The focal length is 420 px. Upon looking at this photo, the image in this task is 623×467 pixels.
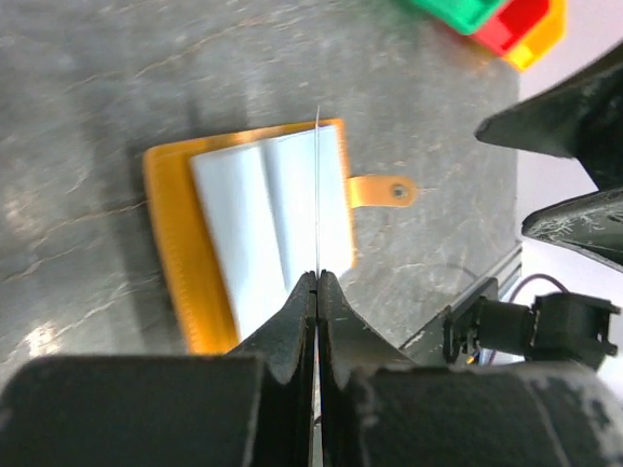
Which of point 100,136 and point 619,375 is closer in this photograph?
point 100,136

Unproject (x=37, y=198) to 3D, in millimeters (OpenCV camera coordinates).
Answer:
(-93, -12, 145)

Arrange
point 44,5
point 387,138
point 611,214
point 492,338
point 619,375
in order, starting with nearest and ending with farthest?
point 44,5, point 611,214, point 387,138, point 492,338, point 619,375

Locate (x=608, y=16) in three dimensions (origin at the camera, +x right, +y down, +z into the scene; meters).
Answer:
(0.455, -0.333, 0.624)

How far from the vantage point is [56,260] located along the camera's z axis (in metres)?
0.152

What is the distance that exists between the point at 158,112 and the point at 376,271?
0.214 m

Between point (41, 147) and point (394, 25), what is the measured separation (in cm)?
28.2

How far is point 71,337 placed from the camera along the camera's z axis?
6.22 inches

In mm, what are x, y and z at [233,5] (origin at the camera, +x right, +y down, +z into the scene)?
(-38, -112, 205)

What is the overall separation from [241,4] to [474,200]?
41.2 centimetres

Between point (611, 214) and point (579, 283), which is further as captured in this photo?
point (579, 283)

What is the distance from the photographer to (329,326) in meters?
0.094

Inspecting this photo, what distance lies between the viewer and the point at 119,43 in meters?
0.163

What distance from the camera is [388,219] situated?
1.146 feet

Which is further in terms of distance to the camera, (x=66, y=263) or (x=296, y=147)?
(x=296, y=147)

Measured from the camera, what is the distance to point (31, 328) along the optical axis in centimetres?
14.7

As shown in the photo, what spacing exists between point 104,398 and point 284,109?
22.3 centimetres

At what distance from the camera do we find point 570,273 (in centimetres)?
74.7

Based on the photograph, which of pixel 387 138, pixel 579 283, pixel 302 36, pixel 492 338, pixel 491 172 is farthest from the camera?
pixel 579 283

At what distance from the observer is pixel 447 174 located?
1.481 feet

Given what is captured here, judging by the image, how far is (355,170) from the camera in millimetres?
303

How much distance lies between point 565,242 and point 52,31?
0.225 meters

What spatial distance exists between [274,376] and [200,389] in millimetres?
10
